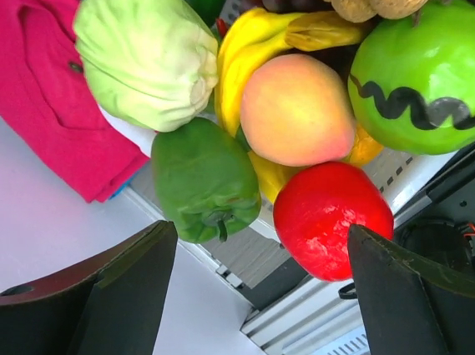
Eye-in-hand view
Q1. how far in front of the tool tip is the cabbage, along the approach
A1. 9.9 cm

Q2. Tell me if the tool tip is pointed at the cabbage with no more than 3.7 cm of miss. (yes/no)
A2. No

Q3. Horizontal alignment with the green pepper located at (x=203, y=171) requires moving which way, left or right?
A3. Left

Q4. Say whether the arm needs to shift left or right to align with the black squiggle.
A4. Right

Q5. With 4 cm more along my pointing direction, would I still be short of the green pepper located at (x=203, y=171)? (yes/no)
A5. Yes

